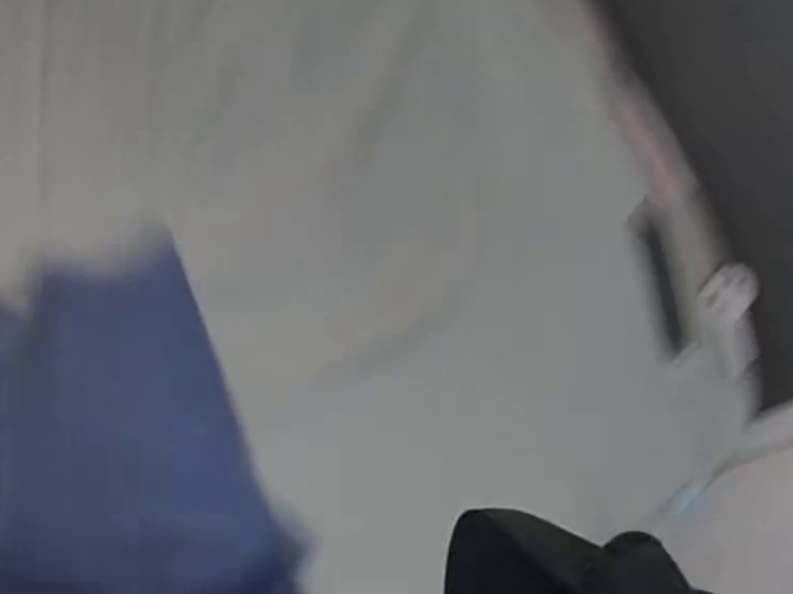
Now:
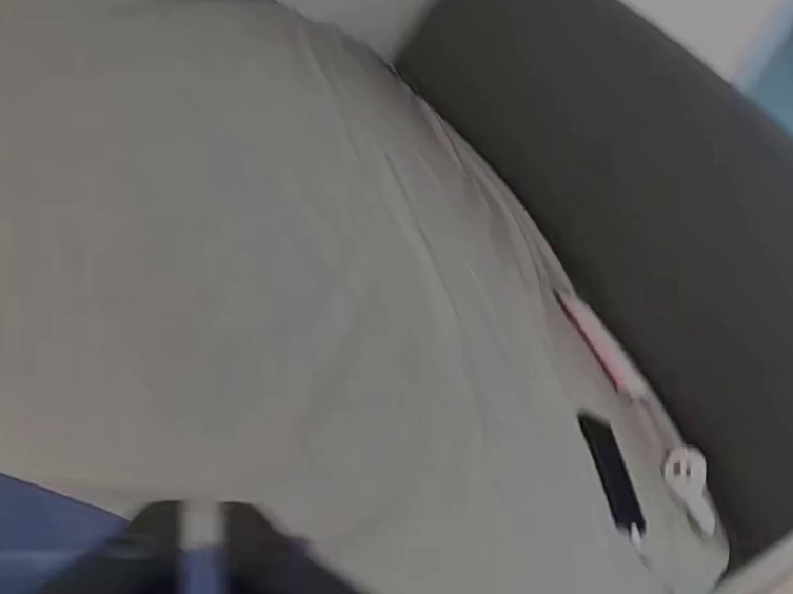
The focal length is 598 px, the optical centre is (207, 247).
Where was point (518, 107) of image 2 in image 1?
out of view
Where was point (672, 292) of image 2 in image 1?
[731, 94]
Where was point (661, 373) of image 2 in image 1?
[709, 180]
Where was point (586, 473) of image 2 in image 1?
[632, 277]
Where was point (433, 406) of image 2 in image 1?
[492, 171]
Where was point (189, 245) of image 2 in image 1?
out of view
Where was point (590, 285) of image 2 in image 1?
[640, 69]
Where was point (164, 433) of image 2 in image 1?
[132, 185]
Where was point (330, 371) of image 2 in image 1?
[370, 110]
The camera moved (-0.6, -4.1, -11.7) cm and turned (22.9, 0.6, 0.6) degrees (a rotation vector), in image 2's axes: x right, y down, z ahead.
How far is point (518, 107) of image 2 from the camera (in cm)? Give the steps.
Match in image 1: out of view, so can't triangulate
Depth by eye ~ 122.6 cm
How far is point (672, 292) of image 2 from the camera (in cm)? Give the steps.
Match in image 1: (731, 94)
Lens distortion: too large to triangulate
Depth by eye ~ 85.2 cm
